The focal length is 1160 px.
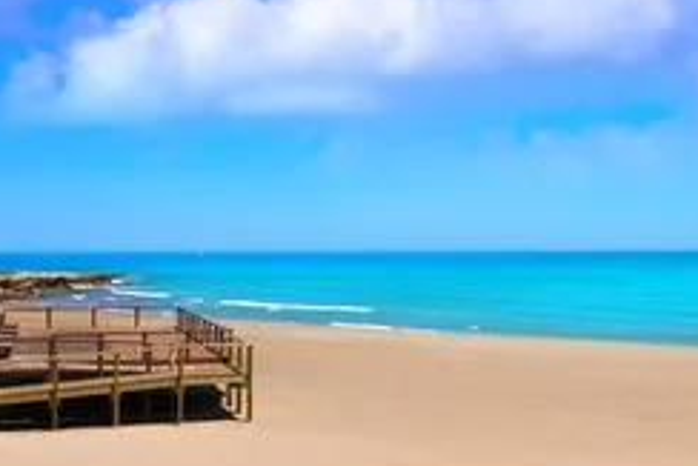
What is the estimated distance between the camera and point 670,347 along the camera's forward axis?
41.6 m

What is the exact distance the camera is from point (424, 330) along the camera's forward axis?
51.8m

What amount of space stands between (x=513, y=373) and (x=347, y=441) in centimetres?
1356

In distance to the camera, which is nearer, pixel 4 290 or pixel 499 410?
pixel 499 410

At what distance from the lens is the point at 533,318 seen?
59.5 m

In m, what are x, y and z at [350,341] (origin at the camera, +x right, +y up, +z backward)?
(0.16, -4.05, -44.19)

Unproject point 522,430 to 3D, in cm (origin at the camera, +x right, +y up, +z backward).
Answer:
(332, -378, -2221)

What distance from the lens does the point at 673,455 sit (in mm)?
19278

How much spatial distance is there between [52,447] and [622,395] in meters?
13.8

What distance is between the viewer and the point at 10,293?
82181mm

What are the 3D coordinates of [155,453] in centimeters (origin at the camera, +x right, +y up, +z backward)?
(-291, -340, -1900)

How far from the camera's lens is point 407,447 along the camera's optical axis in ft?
65.4

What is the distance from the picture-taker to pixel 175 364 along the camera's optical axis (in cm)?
2272

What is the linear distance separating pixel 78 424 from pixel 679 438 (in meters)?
11.0

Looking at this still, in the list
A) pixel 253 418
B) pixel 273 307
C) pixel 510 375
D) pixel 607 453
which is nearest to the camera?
pixel 607 453

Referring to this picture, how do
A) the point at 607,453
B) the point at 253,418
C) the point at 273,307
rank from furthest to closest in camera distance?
1. the point at 273,307
2. the point at 253,418
3. the point at 607,453

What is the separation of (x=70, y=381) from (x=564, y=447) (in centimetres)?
935

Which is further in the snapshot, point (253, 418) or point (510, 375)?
point (510, 375)

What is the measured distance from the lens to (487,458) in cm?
1890

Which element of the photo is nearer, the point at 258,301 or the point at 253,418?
the point at 253,418

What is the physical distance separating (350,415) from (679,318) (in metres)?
38.1

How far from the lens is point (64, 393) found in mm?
21607

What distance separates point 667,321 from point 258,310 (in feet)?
79.3
